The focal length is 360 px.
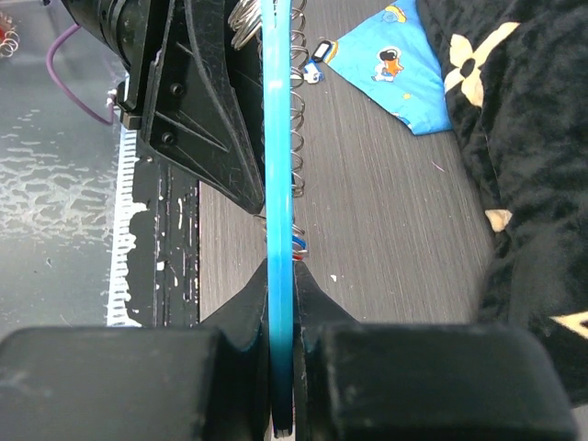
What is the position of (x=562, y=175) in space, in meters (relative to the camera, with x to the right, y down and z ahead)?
(0.302, -0.055, 0.394)

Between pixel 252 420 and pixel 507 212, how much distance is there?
0.48m

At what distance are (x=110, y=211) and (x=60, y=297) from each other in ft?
0.46

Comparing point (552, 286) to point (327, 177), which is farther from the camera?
point (327, 177)

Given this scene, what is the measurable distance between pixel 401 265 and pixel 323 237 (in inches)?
4.62

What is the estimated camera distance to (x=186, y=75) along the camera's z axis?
0.20 metres

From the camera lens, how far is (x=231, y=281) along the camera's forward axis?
516 millimetres

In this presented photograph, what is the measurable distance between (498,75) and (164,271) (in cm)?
52.7

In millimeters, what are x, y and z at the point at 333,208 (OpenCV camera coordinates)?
(68, -25, 547)

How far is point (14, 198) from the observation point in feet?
1.86

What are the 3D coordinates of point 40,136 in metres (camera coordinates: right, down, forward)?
(-0.418, -0.148, 0.601)

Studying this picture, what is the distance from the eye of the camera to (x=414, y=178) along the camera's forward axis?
55.7 centimetres

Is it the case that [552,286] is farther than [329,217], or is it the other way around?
[329,217]

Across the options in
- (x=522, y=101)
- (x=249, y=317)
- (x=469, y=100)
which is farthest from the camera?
(x=469, y=100)

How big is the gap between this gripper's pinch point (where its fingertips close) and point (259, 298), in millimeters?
49

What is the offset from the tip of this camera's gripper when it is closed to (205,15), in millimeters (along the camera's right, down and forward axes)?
(-38, -119, 24)

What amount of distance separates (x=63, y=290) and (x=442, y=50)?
690 mm

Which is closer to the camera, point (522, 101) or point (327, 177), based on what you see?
point (522, 101)

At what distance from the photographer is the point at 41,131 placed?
0.60 m

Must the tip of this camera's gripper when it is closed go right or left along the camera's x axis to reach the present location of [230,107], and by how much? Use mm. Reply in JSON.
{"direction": "left", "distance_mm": 29}

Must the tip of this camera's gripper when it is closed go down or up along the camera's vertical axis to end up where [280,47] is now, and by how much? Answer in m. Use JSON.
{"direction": "up", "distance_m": 0.054}

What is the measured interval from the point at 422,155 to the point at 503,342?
0.58m

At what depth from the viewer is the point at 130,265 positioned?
0.53 m

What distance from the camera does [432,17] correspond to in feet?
1.97

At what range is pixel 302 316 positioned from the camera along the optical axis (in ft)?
0.29

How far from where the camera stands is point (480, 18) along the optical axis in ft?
1.65

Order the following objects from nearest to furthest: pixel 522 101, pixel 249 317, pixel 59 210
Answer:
1. pixel 249 317
2. pixel 522 101
3. pixel 59 210
